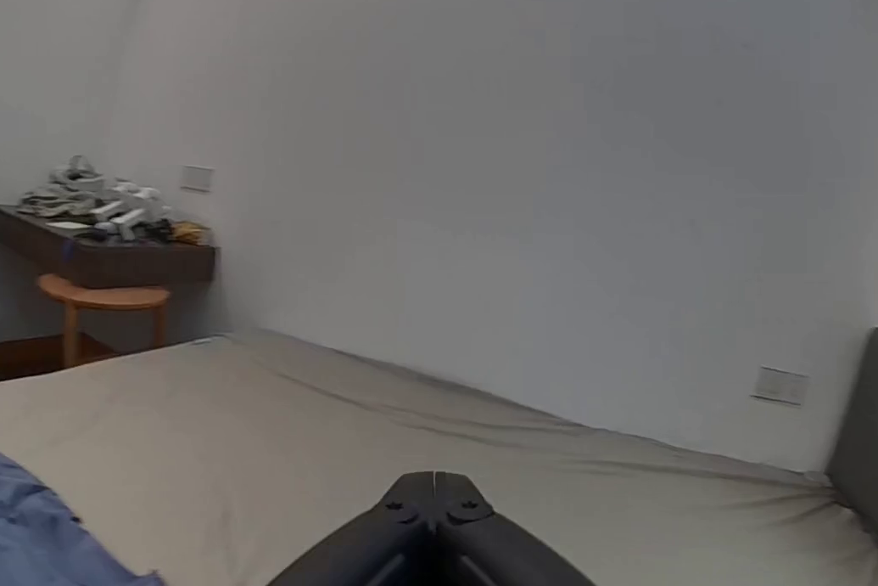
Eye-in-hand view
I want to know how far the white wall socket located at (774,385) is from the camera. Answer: 1192mm
